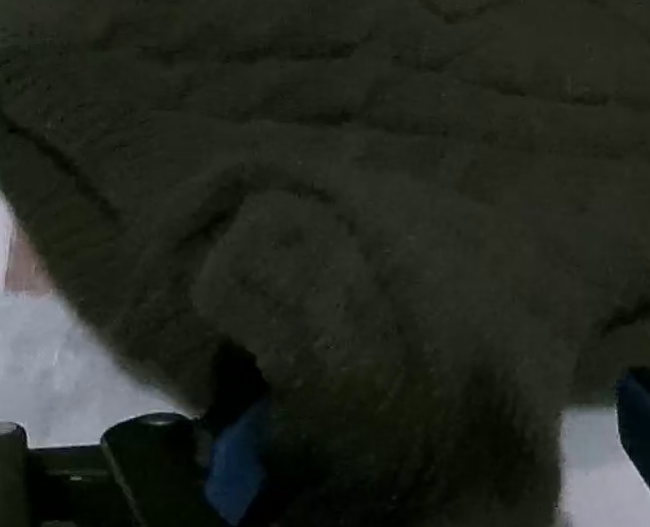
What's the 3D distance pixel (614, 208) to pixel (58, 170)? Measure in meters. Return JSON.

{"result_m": 0.187}

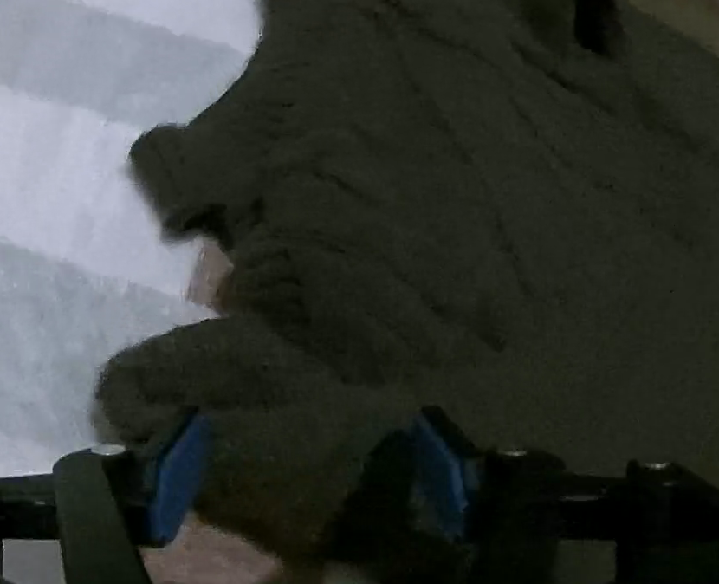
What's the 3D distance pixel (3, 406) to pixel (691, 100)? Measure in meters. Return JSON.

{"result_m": 0.460}

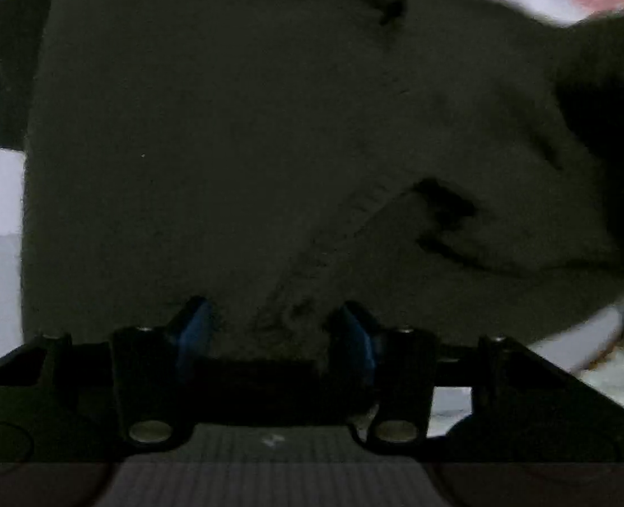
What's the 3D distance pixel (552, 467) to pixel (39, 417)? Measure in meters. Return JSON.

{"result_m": 0.082}

